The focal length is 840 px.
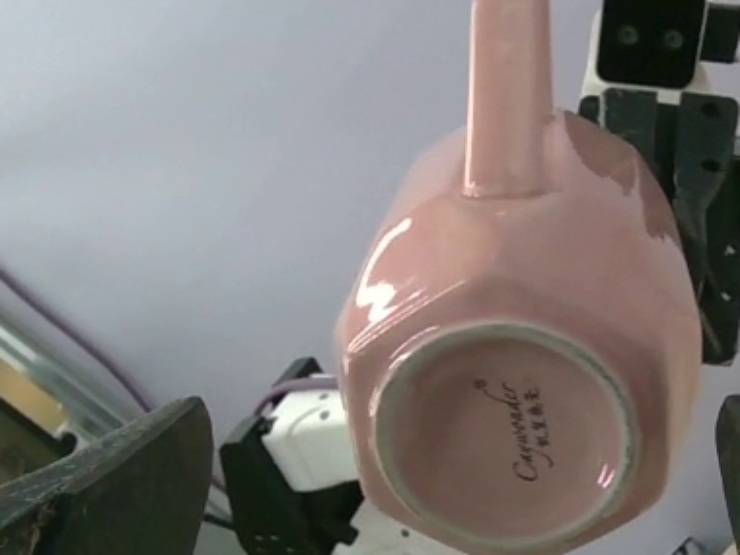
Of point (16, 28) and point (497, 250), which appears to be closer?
point (497, 250)

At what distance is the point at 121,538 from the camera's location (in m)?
0.113

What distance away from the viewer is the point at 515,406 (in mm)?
141

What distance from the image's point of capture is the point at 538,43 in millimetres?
164

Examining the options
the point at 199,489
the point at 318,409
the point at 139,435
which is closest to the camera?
the point at 139,435

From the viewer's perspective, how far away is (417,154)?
0.835 m

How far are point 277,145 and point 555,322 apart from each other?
2.456ft

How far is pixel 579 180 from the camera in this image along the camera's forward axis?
163 millimetres

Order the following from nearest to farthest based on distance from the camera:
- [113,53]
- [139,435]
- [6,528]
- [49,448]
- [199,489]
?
[6,528] → [139,435] → [199,489] → [49,448] → [113,53]

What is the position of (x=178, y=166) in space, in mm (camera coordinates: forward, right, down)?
(882, -188, -111)

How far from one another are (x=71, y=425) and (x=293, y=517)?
18.21 inches

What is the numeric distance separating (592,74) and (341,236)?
530mm

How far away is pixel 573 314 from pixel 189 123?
783 millimetres

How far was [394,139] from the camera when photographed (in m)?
0.837

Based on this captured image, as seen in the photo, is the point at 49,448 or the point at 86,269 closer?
the point at 49,448

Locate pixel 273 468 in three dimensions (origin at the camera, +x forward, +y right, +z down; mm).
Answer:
(546, -59, 121)

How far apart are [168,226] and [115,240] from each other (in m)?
0.059

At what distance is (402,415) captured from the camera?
0.480 ft

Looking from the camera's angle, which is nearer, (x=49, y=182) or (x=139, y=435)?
(x=139, y=435)

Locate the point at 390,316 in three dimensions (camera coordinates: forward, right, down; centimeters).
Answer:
(14.7, 0.4, 0.7)

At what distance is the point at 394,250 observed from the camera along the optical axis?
164mm

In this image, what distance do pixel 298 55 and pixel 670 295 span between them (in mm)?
733

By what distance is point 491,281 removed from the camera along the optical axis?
138mm
